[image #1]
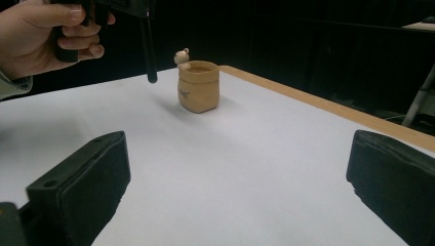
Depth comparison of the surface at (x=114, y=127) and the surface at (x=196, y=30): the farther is the surface at (x=196, y=30).
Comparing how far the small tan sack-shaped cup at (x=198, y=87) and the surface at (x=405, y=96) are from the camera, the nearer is the small tan sack-shaped cup at (x=198, y=87).
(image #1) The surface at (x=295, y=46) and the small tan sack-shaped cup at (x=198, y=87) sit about 125.8 cm from each other.
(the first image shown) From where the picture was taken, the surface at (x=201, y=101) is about 40.2 cm away.
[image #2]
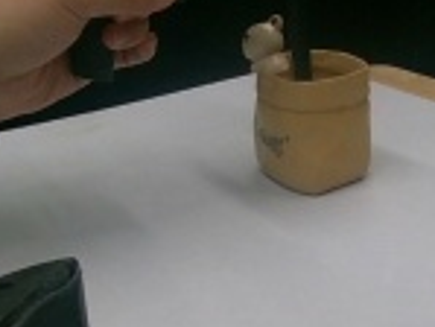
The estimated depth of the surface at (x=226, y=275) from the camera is 34.2 cm.
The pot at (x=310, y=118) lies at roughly 39.7 cm from the camera.
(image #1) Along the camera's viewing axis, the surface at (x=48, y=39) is 28.6 cm out.
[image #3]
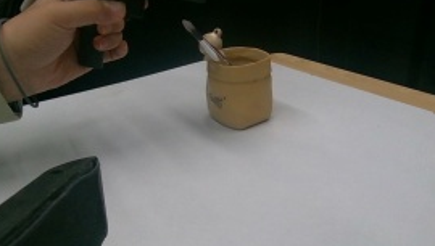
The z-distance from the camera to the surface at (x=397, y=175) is 30.3 cm.
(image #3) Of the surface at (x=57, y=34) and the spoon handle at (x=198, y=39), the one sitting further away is the spoon handle at (x=198, y=39).
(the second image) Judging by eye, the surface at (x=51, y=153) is 53.1 cm from the camera.
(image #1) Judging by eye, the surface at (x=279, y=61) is 152.3 cm from the camera.
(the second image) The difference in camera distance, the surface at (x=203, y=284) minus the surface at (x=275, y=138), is -8.0 cm.
